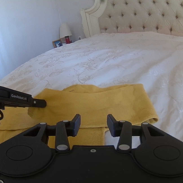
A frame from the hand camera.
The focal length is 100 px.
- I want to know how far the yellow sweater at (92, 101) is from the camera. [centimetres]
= 25.7
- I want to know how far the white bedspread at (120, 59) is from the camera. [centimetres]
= 42.9
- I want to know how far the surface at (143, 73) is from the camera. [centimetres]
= 32.2
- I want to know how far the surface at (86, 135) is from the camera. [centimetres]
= 18.0
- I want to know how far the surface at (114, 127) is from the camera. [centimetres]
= 9.5
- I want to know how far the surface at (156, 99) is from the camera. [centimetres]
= 22.6
